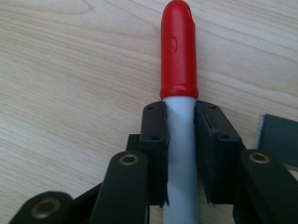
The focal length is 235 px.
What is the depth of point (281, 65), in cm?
11.7
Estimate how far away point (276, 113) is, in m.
0.113
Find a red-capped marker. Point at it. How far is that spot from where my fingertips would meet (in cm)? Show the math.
Where the fingertips would meet: pixel (177, 122), depth: about 11.2 cm
Red-capped marker: pixel (179, 82), depth: about 8.9 cm
Ahead = object depth - fingertip depth = 8.9 - 11.2 = -2.3 cm
Right of the fingertips: about -0.1 cm
Down from the fingertips: about -1.7 cm
Distance = sqrt(ahead^2 + right^2 + down^2) = sqrt((-2.3)^2 + (-0.1)^2 + (-1.7)^2) = 2.9 cm
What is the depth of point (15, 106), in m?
0.116
